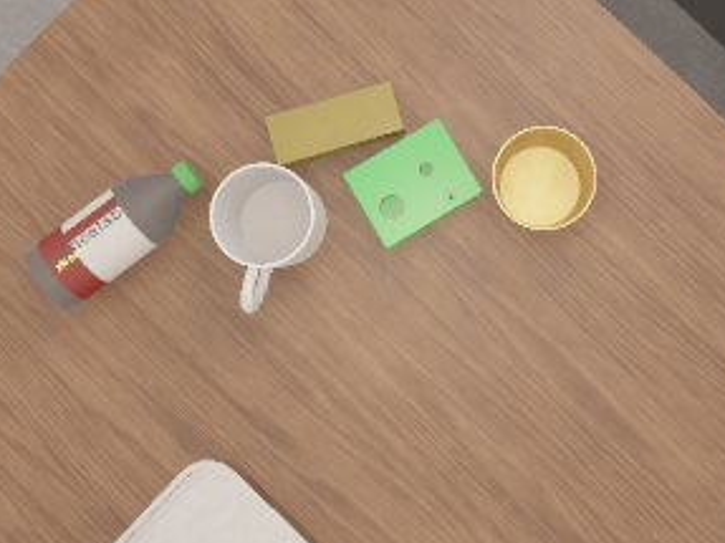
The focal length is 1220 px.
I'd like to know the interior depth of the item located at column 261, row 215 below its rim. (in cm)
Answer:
approx. 11 cm
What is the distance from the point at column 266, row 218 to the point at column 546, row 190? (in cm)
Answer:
approx. 27 cm
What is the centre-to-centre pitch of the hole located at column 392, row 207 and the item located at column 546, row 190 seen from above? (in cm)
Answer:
approx. 14 cm
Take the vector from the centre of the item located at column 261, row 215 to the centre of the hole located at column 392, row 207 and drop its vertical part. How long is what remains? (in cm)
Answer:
approx. 11 cm
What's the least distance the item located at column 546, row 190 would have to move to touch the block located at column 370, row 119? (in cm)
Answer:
approx. 9 cm
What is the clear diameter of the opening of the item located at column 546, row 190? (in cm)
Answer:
approx. 9 cm
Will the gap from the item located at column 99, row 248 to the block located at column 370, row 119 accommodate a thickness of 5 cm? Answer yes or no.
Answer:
yes
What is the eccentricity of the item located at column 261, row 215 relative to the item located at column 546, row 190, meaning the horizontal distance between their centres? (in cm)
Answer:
approx. 25 cm
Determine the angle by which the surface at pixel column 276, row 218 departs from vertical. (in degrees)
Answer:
approx. 90 degrees
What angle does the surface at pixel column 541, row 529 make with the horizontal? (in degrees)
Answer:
approx. 0 degrees
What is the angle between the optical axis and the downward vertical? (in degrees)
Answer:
approx. 6 degrees
